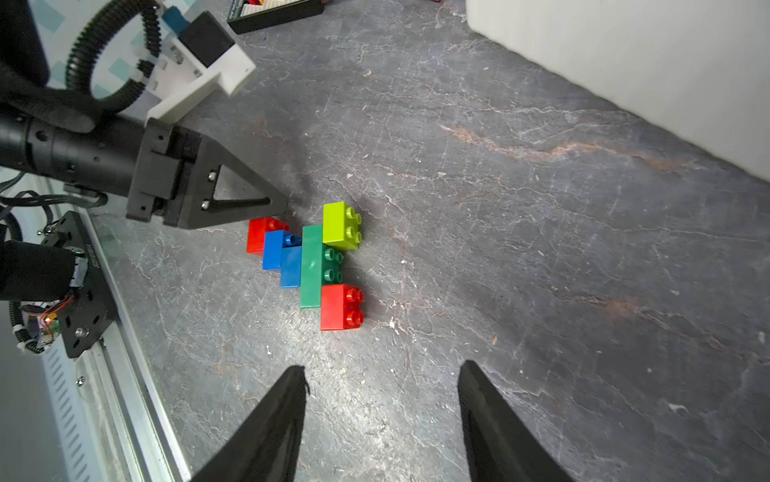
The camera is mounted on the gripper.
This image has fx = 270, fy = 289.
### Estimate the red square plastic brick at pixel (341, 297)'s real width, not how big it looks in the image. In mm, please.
30

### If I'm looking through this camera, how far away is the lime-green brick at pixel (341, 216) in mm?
223

